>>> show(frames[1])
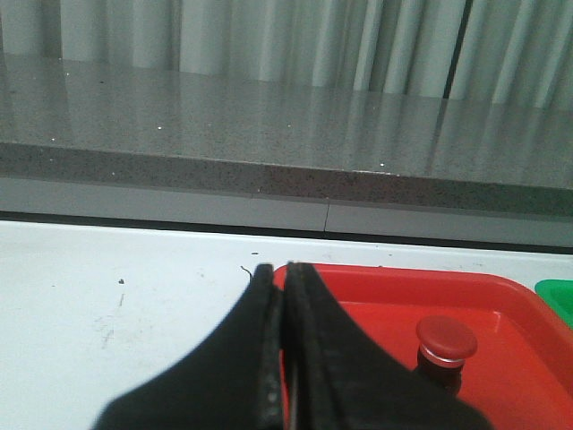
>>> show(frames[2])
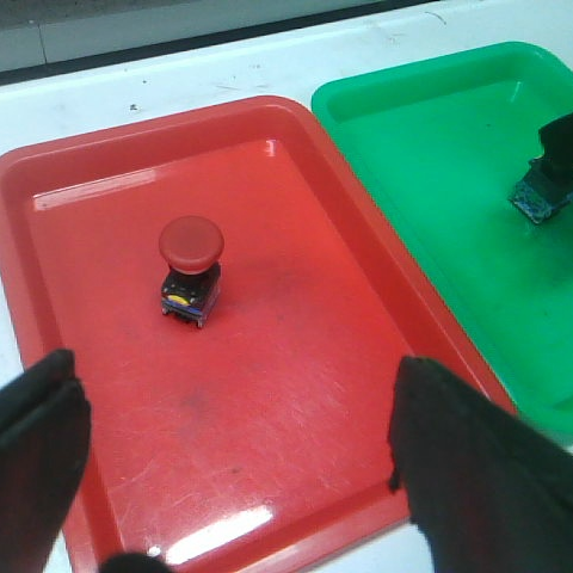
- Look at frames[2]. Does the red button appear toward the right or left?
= left
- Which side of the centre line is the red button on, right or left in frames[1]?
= right
